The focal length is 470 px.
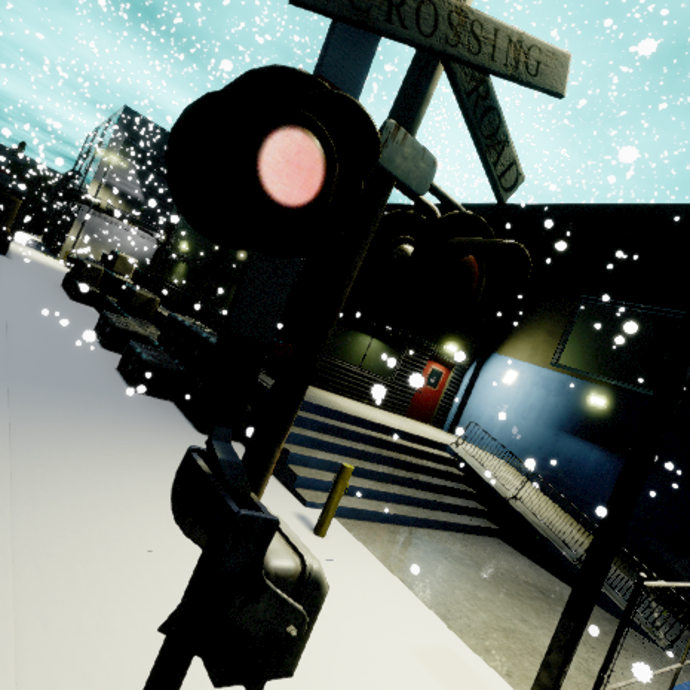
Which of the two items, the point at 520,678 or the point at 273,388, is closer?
the point at 273,388

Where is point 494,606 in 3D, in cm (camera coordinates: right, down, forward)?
(250, 433, 799)

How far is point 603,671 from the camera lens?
420 cm

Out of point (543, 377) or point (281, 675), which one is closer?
point (281, 675)

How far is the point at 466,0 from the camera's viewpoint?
2.49m

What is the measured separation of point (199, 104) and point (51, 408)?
744 centimetres

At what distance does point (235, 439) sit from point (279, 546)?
821 centimetres

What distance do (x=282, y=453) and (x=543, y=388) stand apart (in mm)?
10744

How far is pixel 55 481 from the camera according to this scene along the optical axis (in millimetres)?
5725

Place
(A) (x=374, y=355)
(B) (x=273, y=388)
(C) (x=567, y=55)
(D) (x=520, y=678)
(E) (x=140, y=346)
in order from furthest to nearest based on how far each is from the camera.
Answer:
(A) (x=374, y=355), (E) (x=140, y=346), (D) (x=520, y=678), (C) (x=567, y=55), (B) (x=273, y=388)

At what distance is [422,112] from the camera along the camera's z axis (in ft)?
8.20

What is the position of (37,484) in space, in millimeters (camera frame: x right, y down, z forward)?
(-3555, 1613, 5510)

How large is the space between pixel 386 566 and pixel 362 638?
254 centimetres

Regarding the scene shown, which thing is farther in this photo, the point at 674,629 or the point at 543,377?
the point at 543,377

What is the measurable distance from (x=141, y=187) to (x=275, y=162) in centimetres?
4811

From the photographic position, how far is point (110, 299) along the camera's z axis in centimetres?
2031

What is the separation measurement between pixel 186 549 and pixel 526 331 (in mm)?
15061

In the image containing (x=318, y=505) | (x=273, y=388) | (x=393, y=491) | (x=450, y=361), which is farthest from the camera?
(x=450, y=361)

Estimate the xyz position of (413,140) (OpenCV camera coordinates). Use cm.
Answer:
(35, -105, 241)

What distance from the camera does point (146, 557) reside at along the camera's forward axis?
504 centimetres

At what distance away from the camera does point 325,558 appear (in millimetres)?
6760

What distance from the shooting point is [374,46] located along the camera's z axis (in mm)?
2309

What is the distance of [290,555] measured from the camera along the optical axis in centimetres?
257
